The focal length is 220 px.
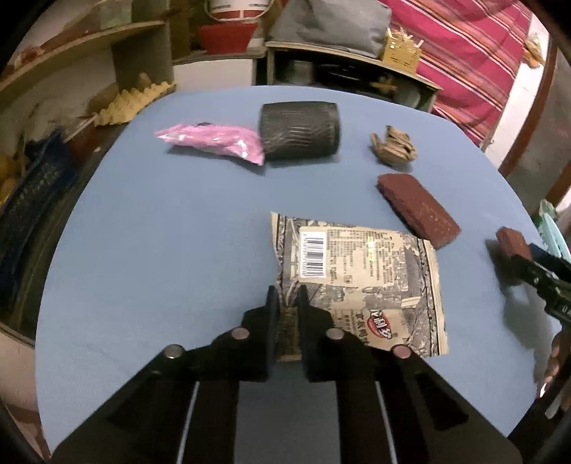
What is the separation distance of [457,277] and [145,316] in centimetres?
23.9

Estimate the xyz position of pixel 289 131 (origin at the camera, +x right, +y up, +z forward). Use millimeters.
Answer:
(3, 93, 182)

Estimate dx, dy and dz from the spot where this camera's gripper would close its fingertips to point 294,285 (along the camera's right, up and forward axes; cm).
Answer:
(0.5, 0.4, 0.2)

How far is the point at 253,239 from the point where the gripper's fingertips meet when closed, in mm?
44

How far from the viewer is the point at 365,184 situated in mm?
198

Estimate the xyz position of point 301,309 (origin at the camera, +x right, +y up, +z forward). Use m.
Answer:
(0.007, -0.034, 0.097)

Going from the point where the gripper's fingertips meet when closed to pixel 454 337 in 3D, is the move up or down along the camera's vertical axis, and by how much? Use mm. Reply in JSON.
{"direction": "down", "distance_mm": 42}

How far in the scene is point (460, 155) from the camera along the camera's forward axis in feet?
0.94

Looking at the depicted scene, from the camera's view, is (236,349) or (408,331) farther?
(408,331)

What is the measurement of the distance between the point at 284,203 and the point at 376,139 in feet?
0.47

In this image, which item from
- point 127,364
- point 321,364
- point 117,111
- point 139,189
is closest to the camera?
point 321,364

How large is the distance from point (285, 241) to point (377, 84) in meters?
1.01

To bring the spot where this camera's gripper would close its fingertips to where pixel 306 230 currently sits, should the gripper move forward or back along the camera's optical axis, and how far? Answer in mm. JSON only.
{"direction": "forward", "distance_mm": 23}

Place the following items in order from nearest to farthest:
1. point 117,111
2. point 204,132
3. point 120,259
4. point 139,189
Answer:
point 120,259, point 139,189, point 204,132, point 117,111

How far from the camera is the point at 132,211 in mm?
158

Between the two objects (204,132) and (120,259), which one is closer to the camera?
(120,259)

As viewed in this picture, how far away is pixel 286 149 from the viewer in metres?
0.19

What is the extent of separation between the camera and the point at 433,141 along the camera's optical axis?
0.957ft

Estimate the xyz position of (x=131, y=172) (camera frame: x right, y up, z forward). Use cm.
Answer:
(-16.9, 6.8, 18.8)

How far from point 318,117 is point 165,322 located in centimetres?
20.3

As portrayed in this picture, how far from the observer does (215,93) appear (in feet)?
1.03

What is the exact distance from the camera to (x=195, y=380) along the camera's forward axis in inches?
2.37

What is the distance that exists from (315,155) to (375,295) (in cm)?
13.9

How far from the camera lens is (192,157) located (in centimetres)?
20.3

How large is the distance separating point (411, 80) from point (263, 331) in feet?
3.69

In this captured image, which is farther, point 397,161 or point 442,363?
point 397,161

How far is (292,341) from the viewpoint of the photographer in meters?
0.11
